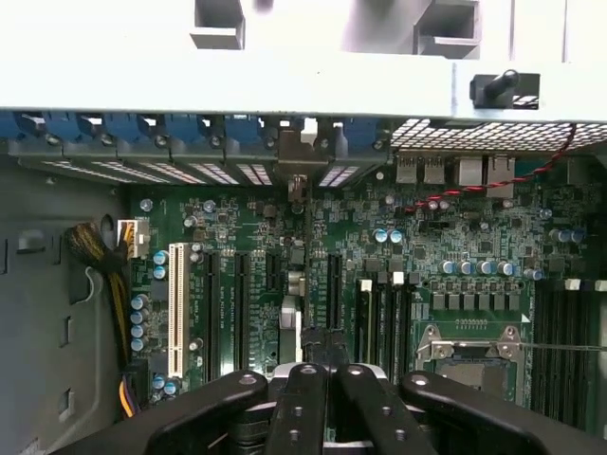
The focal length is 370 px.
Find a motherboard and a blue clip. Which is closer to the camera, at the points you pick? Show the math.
Motherboard: at (249, 269), depth ≈ 25.1 cm
Blue clip: at (131, 128), depth ≈ 12.9 cm
Comparison: 12.9 < 25.1
Answer: blue clip
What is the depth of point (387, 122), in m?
0.135
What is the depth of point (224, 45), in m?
0.234
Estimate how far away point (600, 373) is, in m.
0.259
